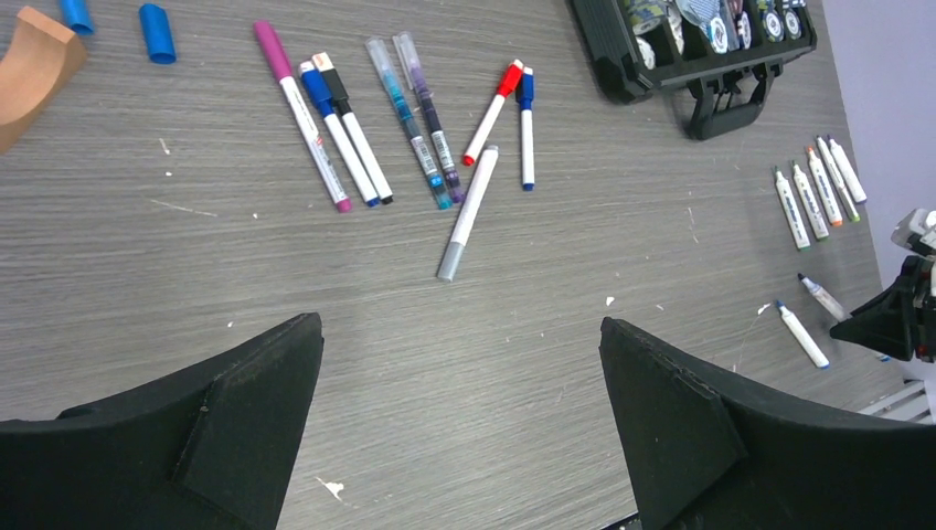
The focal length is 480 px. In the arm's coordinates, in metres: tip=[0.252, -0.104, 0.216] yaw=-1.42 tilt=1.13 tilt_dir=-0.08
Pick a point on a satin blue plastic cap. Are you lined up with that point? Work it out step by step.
Satin blue plastic cap: pixel (157, 49)
Going straight down, the gripper lands at: (332, 348)
Error right in the image ≈ -0.123 m
Error up in the image ≈ 0.178 m
Image right, in the arm's axes = (cos(yaw), sin(yaw)) = (cos(-1.42), sin(-1.42)) = (0.150, -0.989)
Image up, in the arm's axes = (-sin(yaw), cos(yaw)) = (0.989, 0.150)
Move = error right × image right + error up × image up = -0.123 × (0.150, -0.989) + 0.178 × (0.989, 0.150) = (0.158, 0.148) m
Target = tip + move = (0.252, -0.104) + (0.158, 0.148) = (0.410, 0.044) m
Distance to move = √(0.158² + 0.148²) = 0.216 m
Lined up (within 0.02 m)? 0.216 ≥ 0.02, so no
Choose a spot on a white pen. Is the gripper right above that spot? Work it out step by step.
White pen: pixel (489, 157)
Going straight down, the gripper lands at: (332, 348)
Error right in the image ≈ 0.114 m
Error up in the image ≈ 0.157 m
Image right, in the arm's axes = (cos(yaw), sin(yaw)) = (cos(-1.42), sin(-1.42)) = (0.150, -0.989)
Image up, in the arm's axes = (-sin(yaw), cos(yaw)) = (0.989, 0.150)
Move = error right × image right + error up × image up = 0.114 × (0.150, -0.989) + 0.157 × (0.989, 0.150) = (0.172, -0.089) m
Target = tip + move = (0.252, -0.104) + (0.172, -0.089) = (0.424, -0.193) m
Distance to move = √(0.172² + (-0.089)²) = 0.194 m
Lined up (within 0.02 m)? 0.194 ≥ 0.02, so no
